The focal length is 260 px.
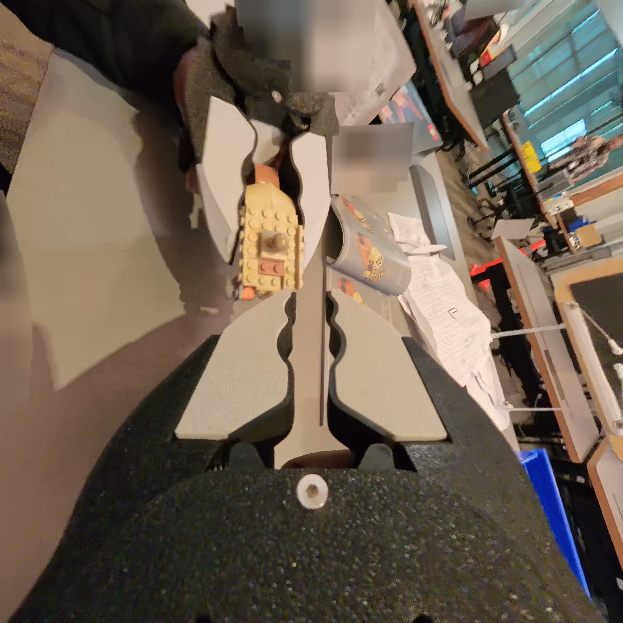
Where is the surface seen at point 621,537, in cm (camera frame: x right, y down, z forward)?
(127.9, 93.4, 108.0)

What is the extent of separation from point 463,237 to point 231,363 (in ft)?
13.153

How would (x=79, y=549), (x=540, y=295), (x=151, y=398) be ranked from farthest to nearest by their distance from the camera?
(x=540, y=295), (x=151, y=398), (x=79, y=549)

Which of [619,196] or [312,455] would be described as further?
[619,196]

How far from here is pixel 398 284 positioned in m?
0.360

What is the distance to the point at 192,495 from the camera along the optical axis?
0.160 feet

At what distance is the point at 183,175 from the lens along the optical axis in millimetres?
242

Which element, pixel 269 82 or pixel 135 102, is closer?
pixel 269 82

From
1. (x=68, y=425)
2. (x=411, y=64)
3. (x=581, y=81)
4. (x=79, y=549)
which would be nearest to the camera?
(x=79, y=549)

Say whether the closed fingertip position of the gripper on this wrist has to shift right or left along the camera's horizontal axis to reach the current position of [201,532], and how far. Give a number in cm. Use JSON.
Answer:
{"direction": "left", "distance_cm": 1.9}

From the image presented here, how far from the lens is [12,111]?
0.839m

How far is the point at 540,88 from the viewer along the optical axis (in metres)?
4.786

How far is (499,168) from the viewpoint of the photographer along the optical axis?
394.0 cm

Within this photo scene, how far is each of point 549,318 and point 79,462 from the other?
2.297 meters

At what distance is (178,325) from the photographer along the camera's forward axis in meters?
0.202

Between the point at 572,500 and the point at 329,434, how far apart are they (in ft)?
6.200

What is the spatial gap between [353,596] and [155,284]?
0.214 m

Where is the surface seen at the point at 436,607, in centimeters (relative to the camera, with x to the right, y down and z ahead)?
(1.8, 4.3, 3.8)

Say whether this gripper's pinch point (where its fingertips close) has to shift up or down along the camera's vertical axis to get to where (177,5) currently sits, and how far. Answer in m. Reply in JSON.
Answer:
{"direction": "up", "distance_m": 0.223}

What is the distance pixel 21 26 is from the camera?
36.16 inches

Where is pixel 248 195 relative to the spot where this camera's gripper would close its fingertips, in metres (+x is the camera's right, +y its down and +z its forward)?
(-0.038, -0.060, 0.013)

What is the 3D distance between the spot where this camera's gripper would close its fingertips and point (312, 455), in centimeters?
16.9

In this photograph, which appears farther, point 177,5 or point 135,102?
point 135,102

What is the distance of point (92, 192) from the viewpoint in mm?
192

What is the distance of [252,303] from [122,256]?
10.5 cm

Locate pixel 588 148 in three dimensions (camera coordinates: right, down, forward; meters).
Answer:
(3.823, -2.251, 3.608)

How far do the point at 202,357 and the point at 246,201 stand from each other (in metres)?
0.107
